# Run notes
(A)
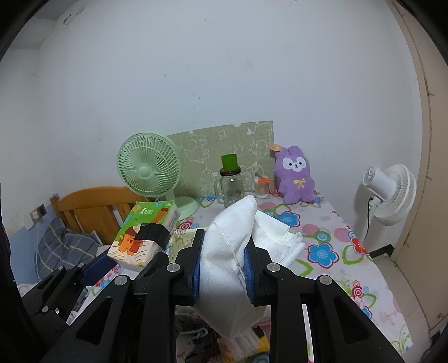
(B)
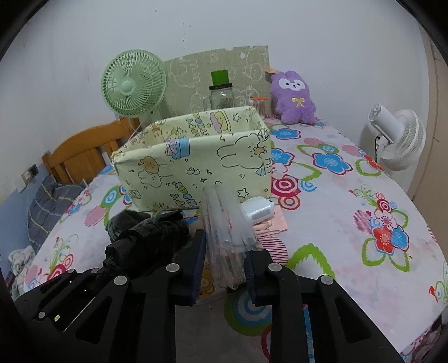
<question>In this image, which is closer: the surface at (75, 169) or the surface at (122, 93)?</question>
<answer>The surface at (122, 93).</answer>
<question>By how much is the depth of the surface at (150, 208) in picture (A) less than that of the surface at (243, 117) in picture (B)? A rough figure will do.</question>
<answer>13 centimetres.</answer>
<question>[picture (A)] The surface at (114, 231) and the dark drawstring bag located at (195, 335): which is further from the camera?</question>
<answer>The surface at (114, 231).</answer>
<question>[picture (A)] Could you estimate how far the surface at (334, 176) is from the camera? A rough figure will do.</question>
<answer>66 centimetres.</answer>
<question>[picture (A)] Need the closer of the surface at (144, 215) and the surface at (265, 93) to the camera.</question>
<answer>The surface at (144, 215).</answer>
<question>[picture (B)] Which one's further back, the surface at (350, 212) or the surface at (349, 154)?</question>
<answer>The surface at (349, 154).</answer>
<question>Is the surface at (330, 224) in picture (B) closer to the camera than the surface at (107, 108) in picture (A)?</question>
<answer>Yes.</answer>
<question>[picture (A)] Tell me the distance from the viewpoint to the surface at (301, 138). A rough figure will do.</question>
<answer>61 centimetres.</answer>
